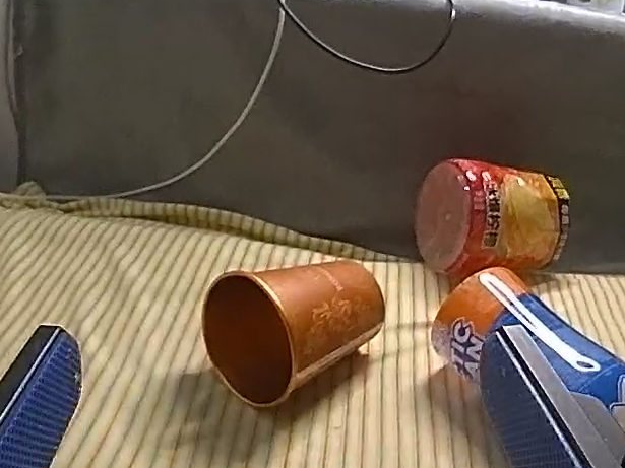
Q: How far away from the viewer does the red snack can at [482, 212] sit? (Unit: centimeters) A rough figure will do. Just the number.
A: 41
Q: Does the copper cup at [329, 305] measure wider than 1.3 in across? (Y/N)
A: Y.
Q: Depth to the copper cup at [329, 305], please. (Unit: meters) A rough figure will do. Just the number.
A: 0.32
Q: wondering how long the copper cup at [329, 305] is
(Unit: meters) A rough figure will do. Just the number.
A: 0.10
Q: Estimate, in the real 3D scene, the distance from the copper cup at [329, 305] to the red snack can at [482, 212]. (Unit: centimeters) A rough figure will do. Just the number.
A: 15
